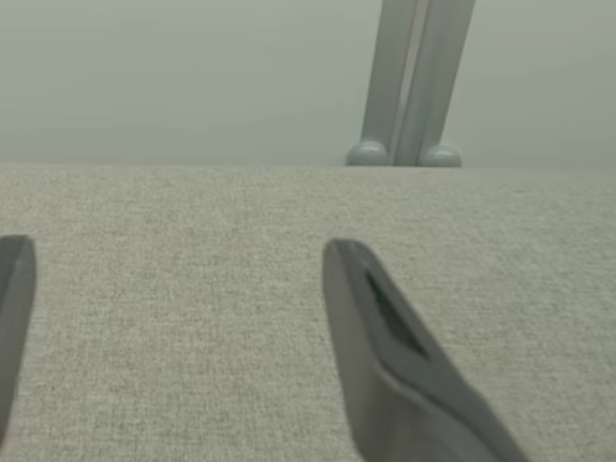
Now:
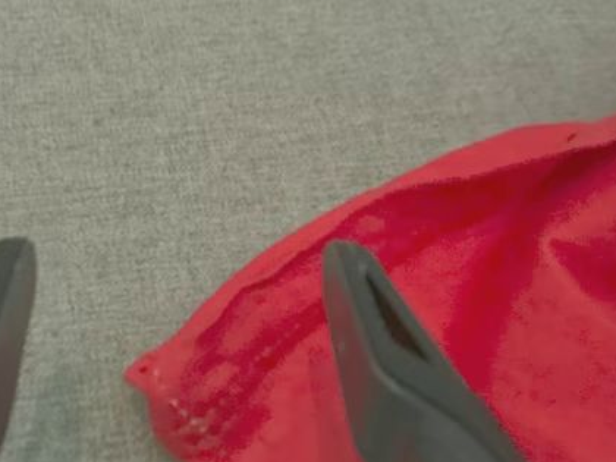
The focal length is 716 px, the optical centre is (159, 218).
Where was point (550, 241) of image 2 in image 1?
out of view
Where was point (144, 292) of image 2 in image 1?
out of view
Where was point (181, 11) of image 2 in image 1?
[314, 399]
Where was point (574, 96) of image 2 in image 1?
out of view
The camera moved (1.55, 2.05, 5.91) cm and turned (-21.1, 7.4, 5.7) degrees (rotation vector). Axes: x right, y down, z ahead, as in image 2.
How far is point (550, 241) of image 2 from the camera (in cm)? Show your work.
Same point in image 1: out of view, so can't triangulate
Depth by eye ~ 12.5 cm
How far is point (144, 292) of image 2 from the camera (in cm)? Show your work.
Same point in image 1: out of view, so can't triangulate
Depth by eye ~ 13.9 cm
